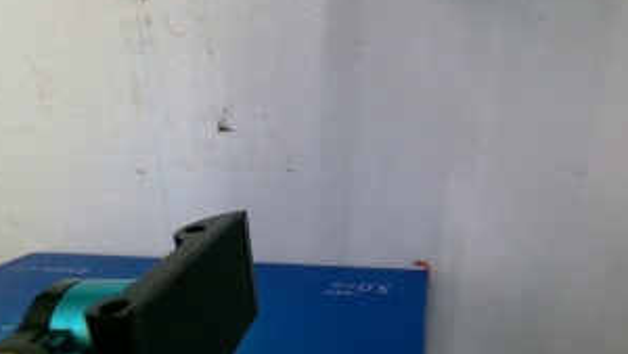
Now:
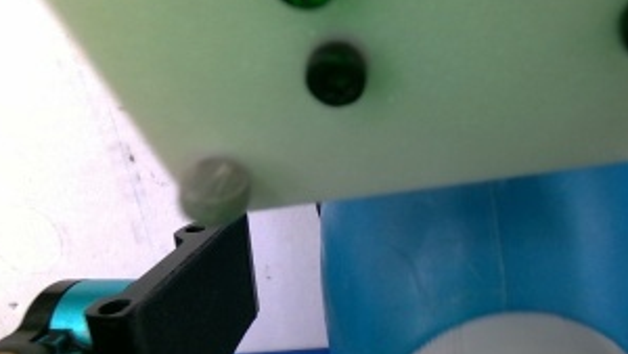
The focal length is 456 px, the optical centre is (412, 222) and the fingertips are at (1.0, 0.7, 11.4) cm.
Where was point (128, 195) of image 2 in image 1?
[132, 43]
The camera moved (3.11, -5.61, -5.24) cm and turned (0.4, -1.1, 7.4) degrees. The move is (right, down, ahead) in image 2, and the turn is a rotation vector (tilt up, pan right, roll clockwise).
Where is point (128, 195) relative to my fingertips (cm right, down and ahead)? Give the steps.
Same point in image 1: (132, 43)
Lens distortion: small
With the camera's turn undone = (132, 43) rotated by (-0.4, 1.1, -7.4) degrees = (124, 85)
Disparity in y = 85 - 195 = -110 px
Pixels from centre = 85 - 222 = -137 px
Depth = (focal length * move down - pixels from centre * move ahead) / disparity = (456 * (-5.61) - (-137) * (-5.24)) / (-110) = (-2558.16 - 717.88) / (-110) = -3276.04 / (-110) = 29.8 cm
Right of the camera = (x - centre x) * depth / focal length = (128 - 412) * 29.8 / 456 = -18.6 cm
Down from the camera = (y - centre y) * depth / focal length = (195 - 222) * 29.8 / 456 = -1.8 cm
From the fingertips = (right, down, depth) - fingertips = (-18.6, -1.8, 29.8) - (1.0, 0.7, 11.4) = (-19.6, -2.5, 18.4) cm
Would the fingertips close on that exact spot? no
